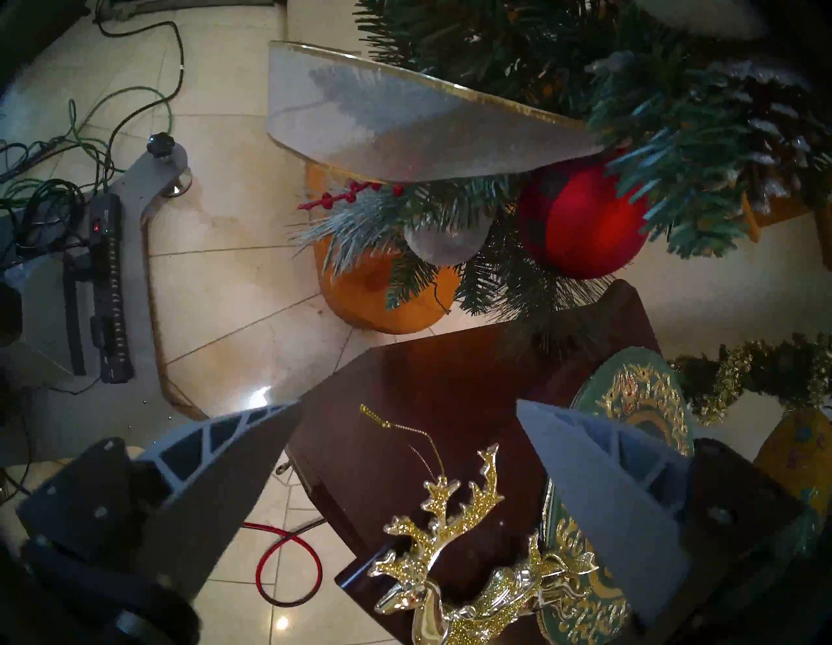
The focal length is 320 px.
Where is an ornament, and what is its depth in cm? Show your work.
Position in the image: (449, 247)
Edges: (412, 250), (488, 232)
Apparent span = sqrt((488 - 412)**2 + (250 - 232)**2) = 78 px
Real span ~ 6.8 cm
Depth = focal length * real span / apparent span = 320 * 6.8 / 78 = 27.9 cm
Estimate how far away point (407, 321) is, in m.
0.733
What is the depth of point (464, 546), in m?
0.155
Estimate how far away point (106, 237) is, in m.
0.516
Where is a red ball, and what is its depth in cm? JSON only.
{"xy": [579, 229], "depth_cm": 16.2}
